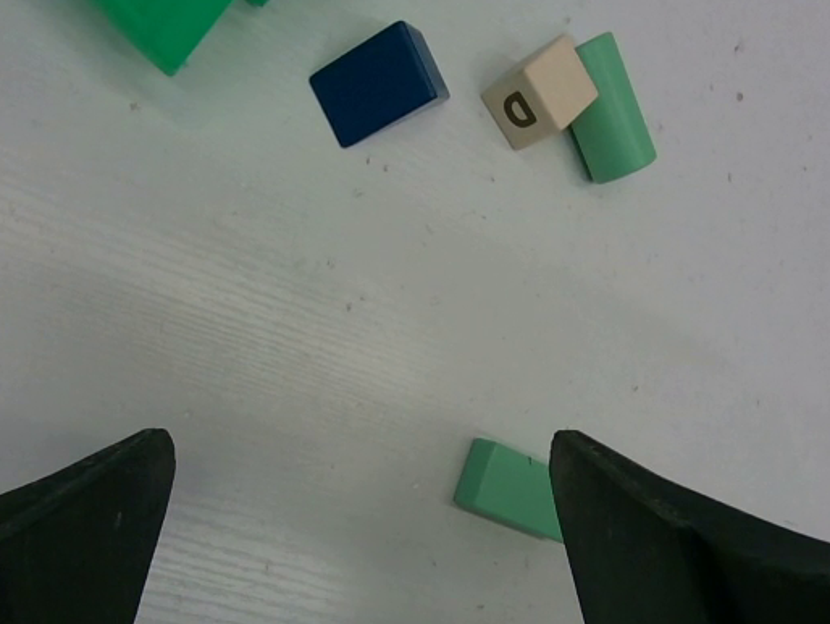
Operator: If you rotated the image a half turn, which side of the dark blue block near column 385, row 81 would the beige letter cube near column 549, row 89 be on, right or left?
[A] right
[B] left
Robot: B
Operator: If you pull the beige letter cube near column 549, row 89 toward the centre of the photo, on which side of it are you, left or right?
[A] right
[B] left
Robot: B
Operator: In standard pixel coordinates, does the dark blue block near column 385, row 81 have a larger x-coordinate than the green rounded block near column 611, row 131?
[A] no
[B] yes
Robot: A
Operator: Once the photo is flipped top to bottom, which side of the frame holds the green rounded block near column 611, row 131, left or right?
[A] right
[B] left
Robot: A
